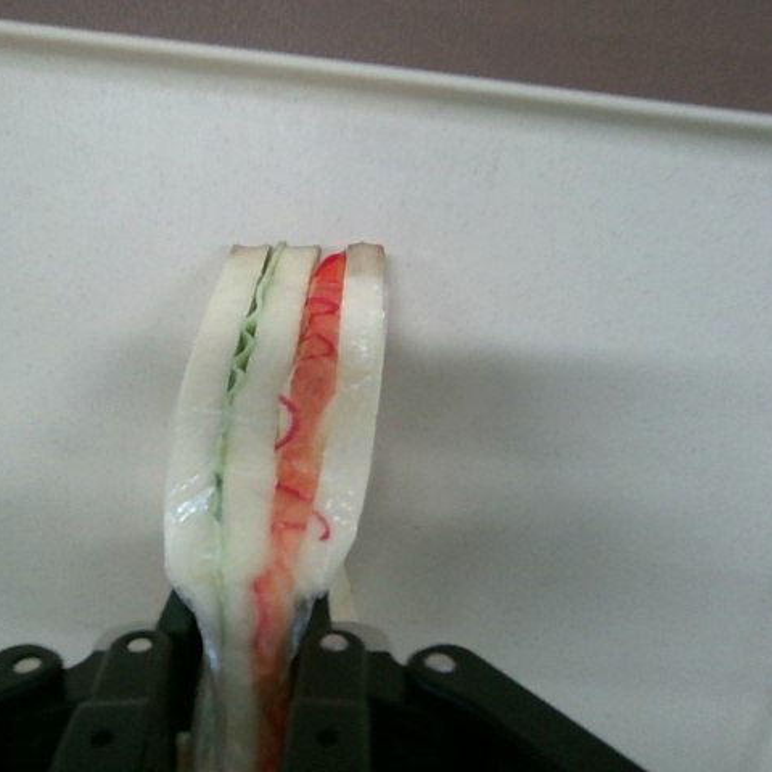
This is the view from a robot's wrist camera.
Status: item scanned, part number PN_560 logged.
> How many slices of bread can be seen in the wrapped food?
Three slices
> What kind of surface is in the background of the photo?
A plain, off-white surface
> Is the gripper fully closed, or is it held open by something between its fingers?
It is held partly open, with its fingers around a wrapped sandwich.
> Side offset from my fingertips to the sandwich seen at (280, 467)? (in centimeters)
0.7 centimeters right.
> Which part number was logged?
PN_560
